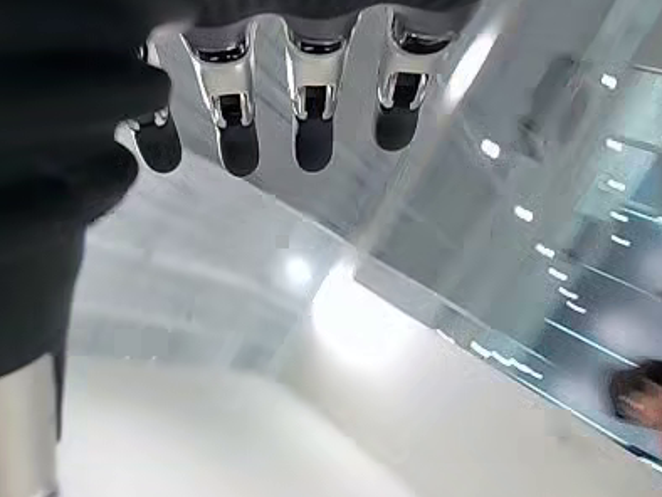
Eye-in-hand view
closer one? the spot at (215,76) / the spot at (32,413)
the spot at (32,413)

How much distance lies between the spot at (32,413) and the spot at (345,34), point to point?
11.5 cm

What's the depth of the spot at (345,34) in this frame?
13.7 cm

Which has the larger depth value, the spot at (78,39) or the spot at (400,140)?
the spot at (400,140)

